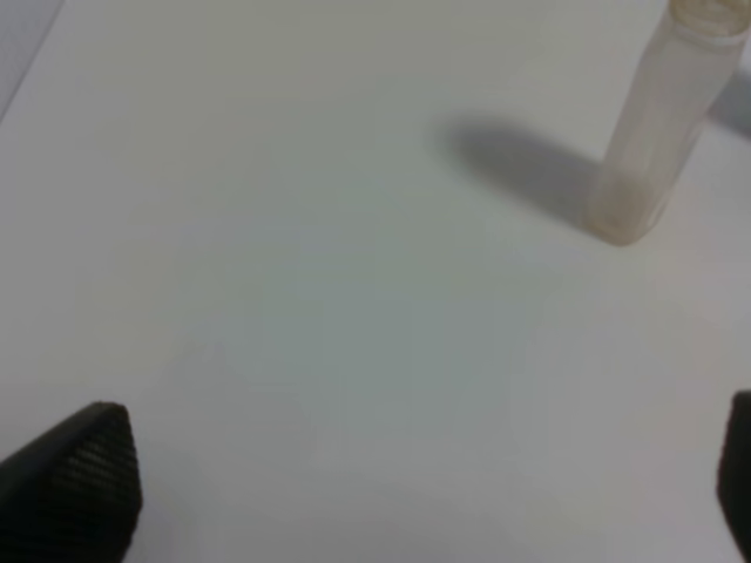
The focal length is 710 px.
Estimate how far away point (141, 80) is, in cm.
48.6
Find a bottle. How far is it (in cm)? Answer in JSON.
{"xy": [657, 129], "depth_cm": 35.4}
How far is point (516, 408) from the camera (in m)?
0.330
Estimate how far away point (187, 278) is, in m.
0.377
